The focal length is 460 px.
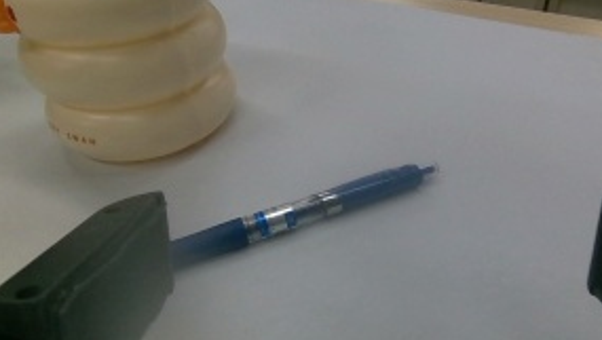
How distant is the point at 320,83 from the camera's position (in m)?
0.308

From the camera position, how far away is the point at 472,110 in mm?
268

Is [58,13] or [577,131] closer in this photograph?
[58,13]

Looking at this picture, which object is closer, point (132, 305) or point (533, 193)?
point (132, 305)

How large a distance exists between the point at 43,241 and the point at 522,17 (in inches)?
17.16

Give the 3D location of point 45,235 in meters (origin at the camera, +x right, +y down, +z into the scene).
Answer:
(-0.113, 0.029, 0.213)

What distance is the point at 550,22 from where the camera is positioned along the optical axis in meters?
0.419

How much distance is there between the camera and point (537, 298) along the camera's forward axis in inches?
6.43

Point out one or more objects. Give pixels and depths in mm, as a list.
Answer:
- slim blue pen (313,210): 201 mm

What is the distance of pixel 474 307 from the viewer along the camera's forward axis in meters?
0.163

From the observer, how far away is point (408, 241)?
0.191 m

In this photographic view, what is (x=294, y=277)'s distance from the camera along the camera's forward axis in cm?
18.2

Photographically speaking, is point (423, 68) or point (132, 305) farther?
point (423, 68)

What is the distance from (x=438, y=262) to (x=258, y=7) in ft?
1.067

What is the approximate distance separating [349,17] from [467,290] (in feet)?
0.947

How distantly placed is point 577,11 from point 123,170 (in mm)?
1448

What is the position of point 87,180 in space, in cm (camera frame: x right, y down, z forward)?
(-10.8, 0.5, 24.2)

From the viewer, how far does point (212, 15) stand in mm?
240
